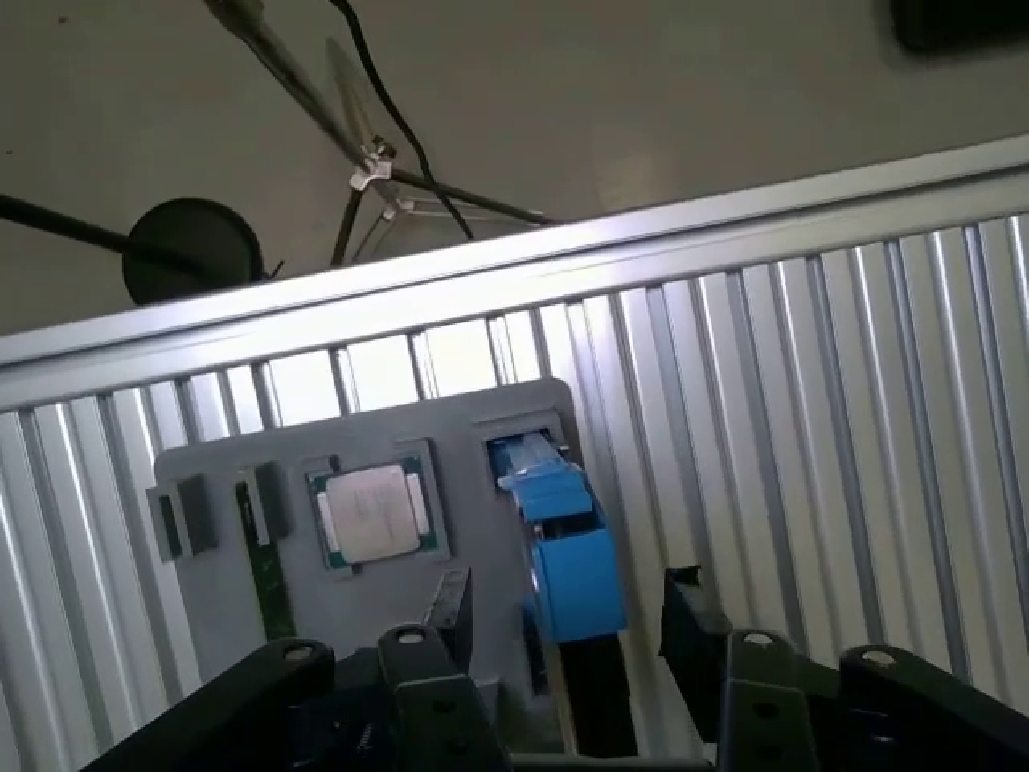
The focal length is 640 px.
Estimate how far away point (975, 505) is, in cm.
32.3
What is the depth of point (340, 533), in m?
0.303
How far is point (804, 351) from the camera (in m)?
0.324
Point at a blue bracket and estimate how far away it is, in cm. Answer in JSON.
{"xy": [576, 586], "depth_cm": 16.1}
